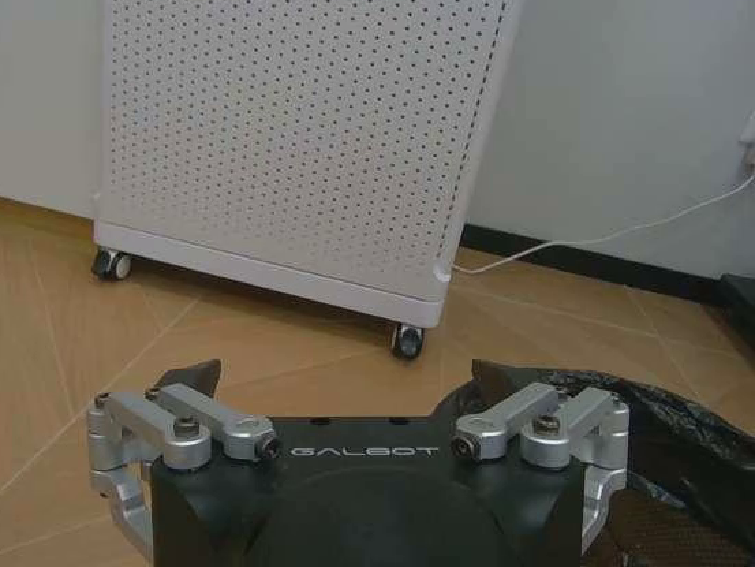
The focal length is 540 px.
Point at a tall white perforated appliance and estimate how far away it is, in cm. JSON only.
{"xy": [305, 74], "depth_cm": 67.6}
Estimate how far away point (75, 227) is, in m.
1.00
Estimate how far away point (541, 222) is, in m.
1.20
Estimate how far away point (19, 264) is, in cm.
85.2
